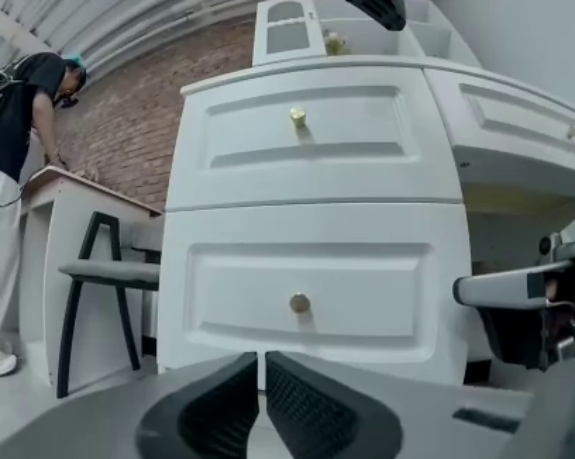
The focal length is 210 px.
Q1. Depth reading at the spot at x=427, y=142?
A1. about 23.8 centimetres

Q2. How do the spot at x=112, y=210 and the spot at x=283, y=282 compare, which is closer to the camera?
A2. the spot at x=283, y=282

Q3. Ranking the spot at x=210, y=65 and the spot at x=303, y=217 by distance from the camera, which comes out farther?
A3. the spot at x=210, y=65

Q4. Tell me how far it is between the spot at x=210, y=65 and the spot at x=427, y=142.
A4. about 166.2 centimetres

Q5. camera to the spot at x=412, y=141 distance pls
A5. about 24.2 centimetres

